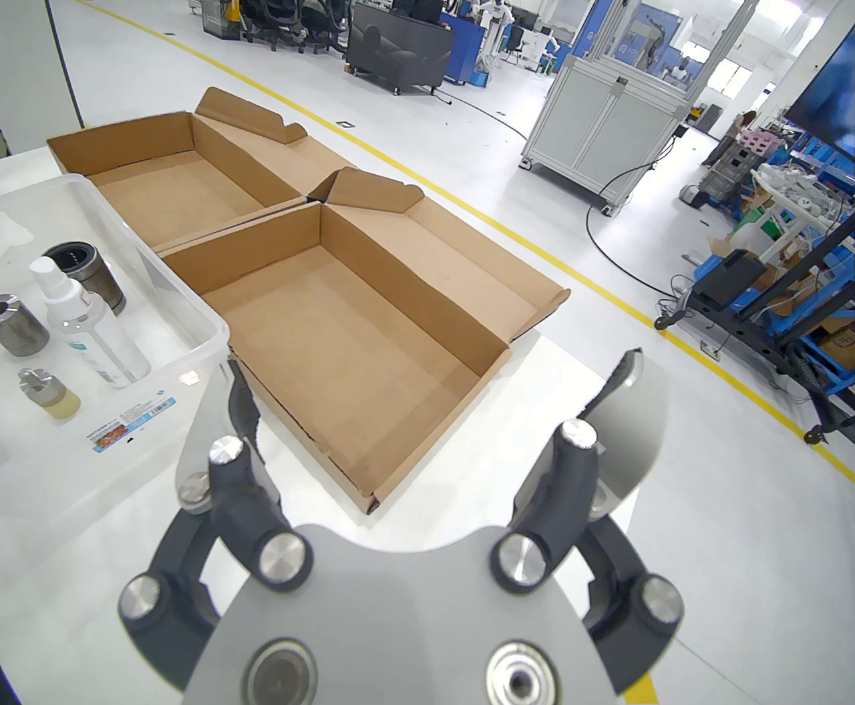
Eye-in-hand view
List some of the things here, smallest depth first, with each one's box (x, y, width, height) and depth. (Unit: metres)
1. clear spray bottle: [30, 256, 121, 132]; 0.237 m
2. metal cylinder: [44, 241, 82, 73]; 0.315 m
3. open brown cardboard box: [162, 168, 407, 344]; 0.423 m
4. open brown cardboard box: [47, 87, 304, 166]; 0.501 m
5. black office chair: [240, 0, 66, 53]; 3.184 m
6. black monitor: [511, 7, 27, 24]; 6.223 m
7. black office chair: [504, 24, 20, 40]; 6.470 m

